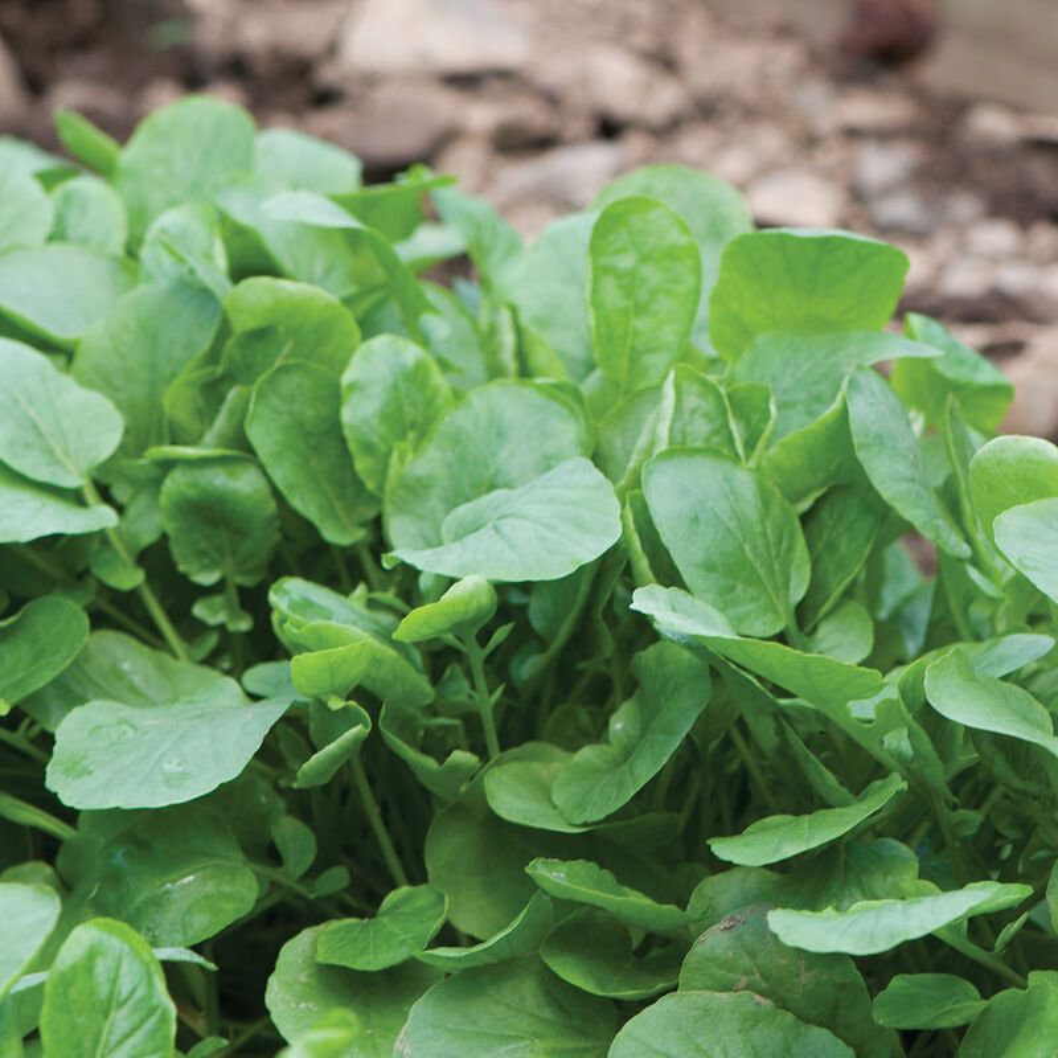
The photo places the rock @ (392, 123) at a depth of 34 inches.
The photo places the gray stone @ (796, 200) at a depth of 33 inches.
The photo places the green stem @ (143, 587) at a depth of 16 inches.
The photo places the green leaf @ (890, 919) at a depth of 13 inches.
